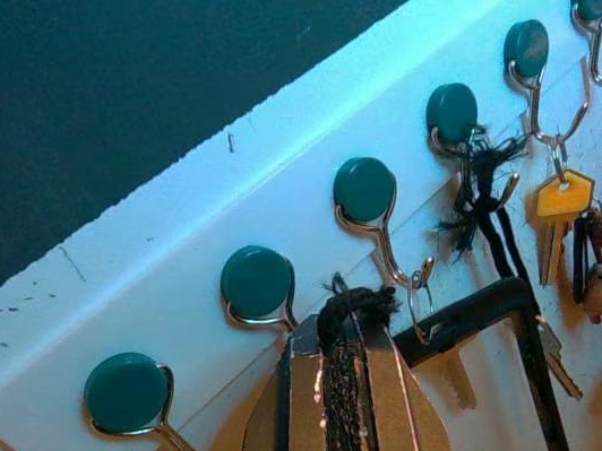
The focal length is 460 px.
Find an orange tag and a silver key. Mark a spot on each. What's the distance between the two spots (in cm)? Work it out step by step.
Orange tag: pixel (568, 198), depth ≈ 17.9 cm
Silver key: pixel (551, 344), depth ≈ 17.9 cm
Gap in the image plane ≈ 5.8 cm
Depth gap = 17.9 − 17.9 = 0.0 cm
Distance = √(gap in the image plane² + depth gap²) = √(5.8² + 0.0²) = 5.8 cm
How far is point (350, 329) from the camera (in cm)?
9.2
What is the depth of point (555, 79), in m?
0.175
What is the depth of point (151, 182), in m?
0.116
